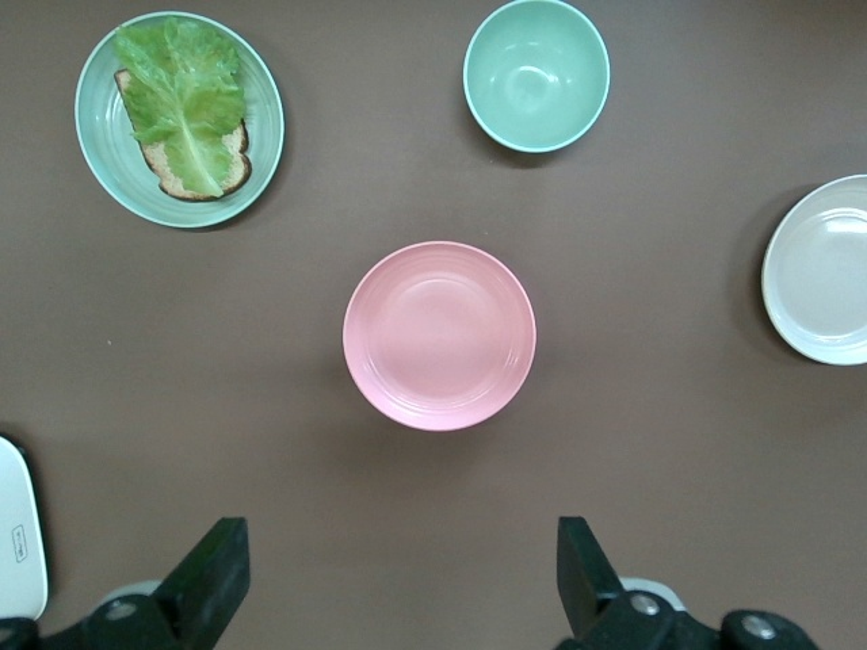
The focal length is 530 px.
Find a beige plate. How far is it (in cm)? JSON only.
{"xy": [822, 268], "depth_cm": 54.9}
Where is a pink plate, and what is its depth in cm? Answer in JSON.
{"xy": [440, 337], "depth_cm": 56.3}
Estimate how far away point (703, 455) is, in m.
0.588
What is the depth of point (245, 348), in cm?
56.2
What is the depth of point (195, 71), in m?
0.489
